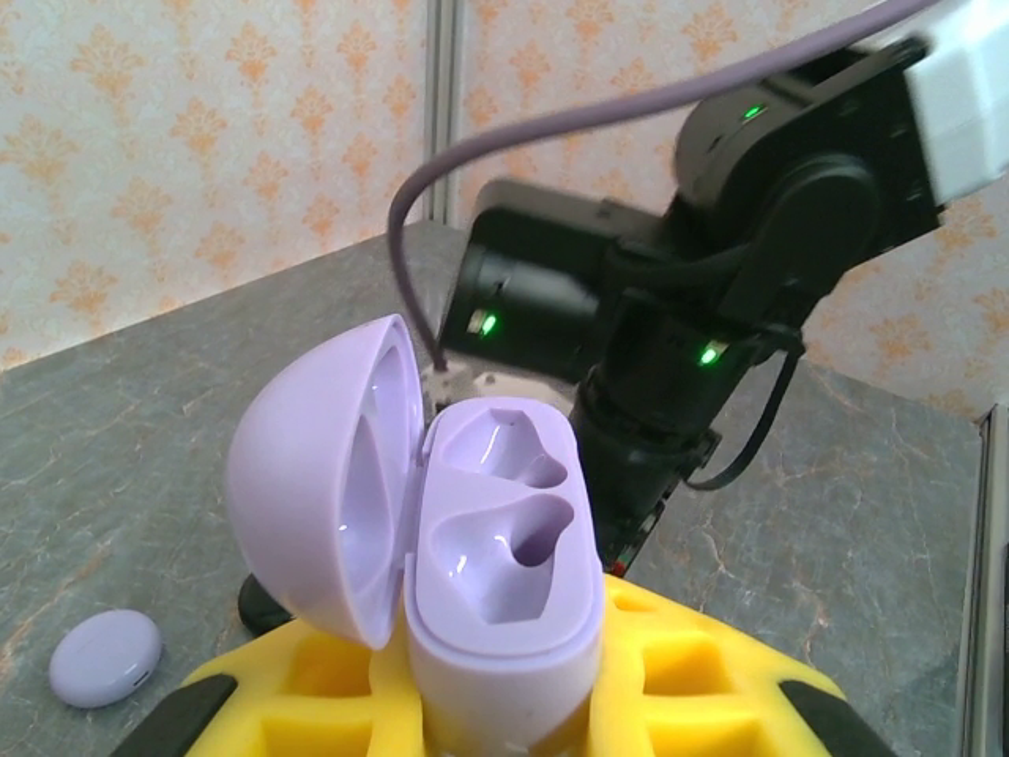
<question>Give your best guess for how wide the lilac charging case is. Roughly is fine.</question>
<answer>4 cm</answer>
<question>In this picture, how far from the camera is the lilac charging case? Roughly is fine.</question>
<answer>6 cm</answer>
